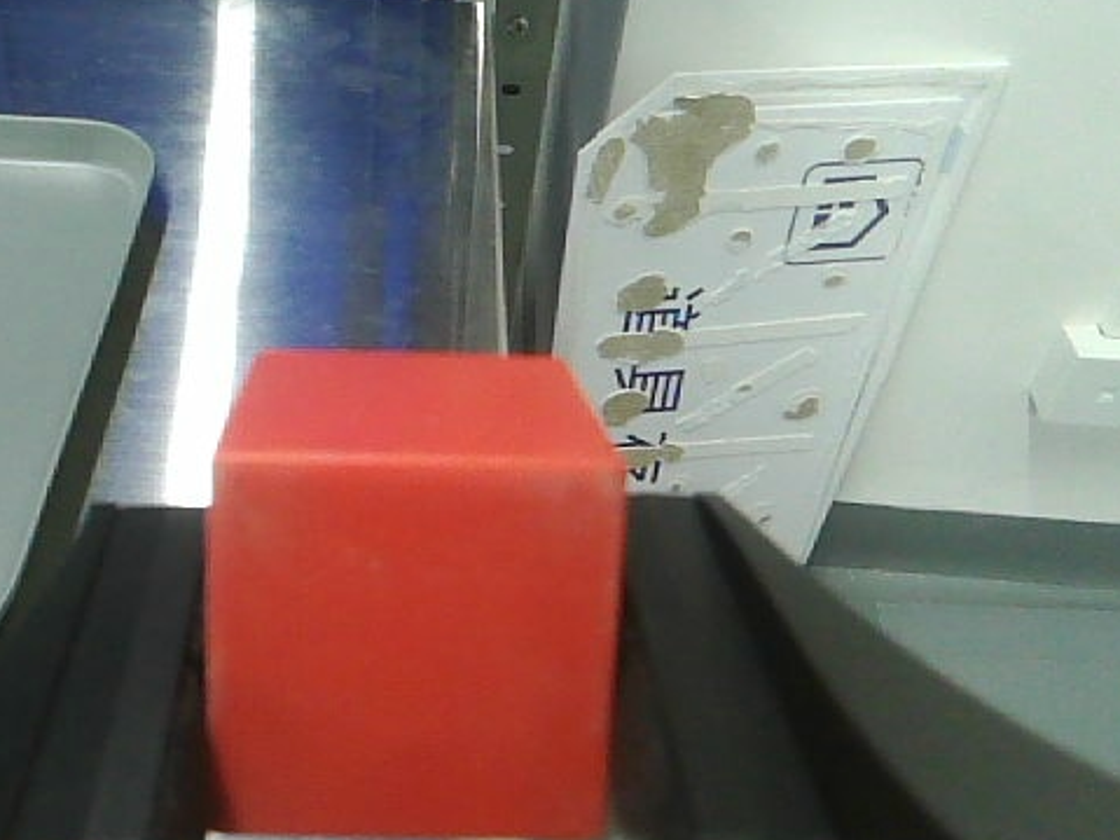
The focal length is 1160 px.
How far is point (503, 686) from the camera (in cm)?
9.4
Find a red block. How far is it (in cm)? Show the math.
Pixel: (419, 508)
Opposite edges: (209, 590), (618, 600)
Size in pixels = sqrt((618 - 209)^2 + (600 - 590)^2) = 409 px
True size: about 3.2 cm
Depth = focal length * true size / size in pixels = 1160 * 3.2 / 409 = 9.1 cm
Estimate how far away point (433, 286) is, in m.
0.412
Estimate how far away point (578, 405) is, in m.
0.102
